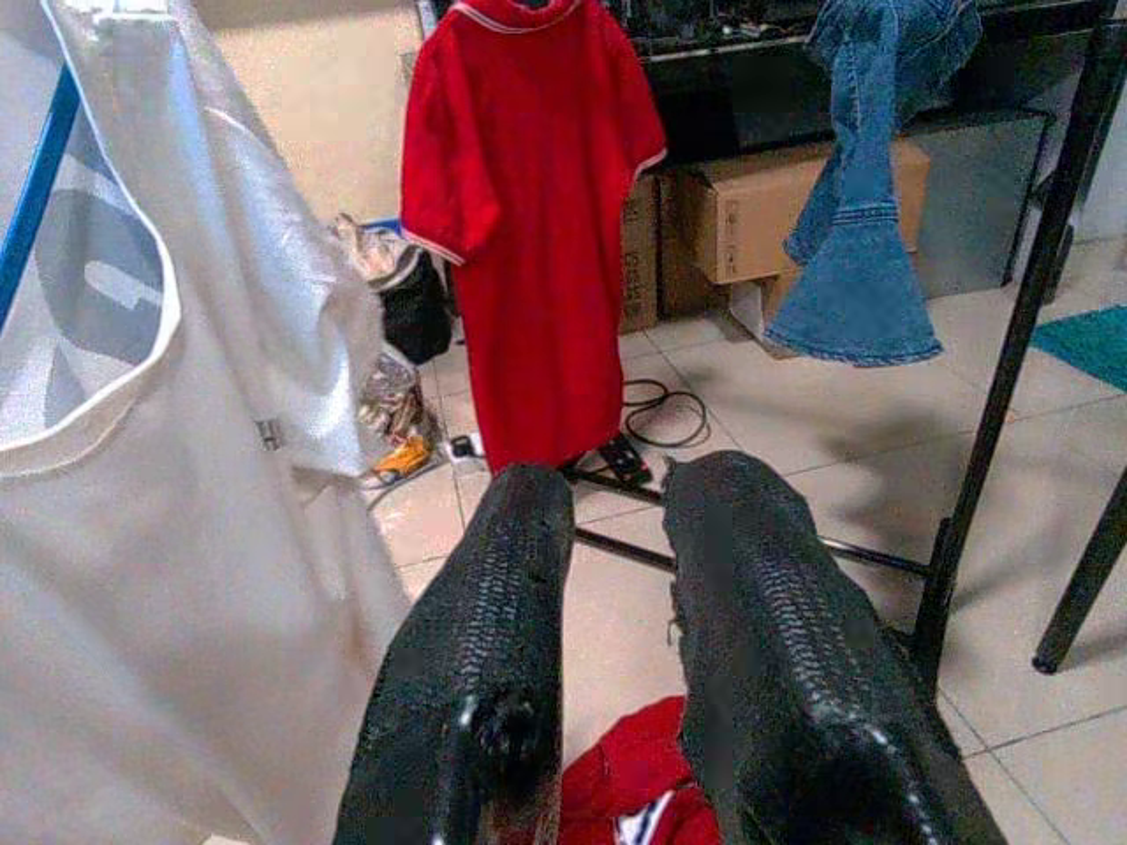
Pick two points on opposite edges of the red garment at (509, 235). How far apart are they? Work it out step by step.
Actual span: about 28.3 cm
Opposite edges: (407, 235), (618, 235)
Span in the image = 618 - 407 = 211 px
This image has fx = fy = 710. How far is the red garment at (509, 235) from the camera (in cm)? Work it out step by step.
Distance from the camera = focal length * actual span / span in the image = 710 * 28.3 / 211 = 95.2 cm
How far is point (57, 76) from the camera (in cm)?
27.5
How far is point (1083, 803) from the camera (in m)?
0.743
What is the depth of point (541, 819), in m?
0.065
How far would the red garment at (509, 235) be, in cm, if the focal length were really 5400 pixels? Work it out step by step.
Distance from the camera = focal length * actual span / span in the image = 5400 * 28.3 / 211 = 724.3 cm
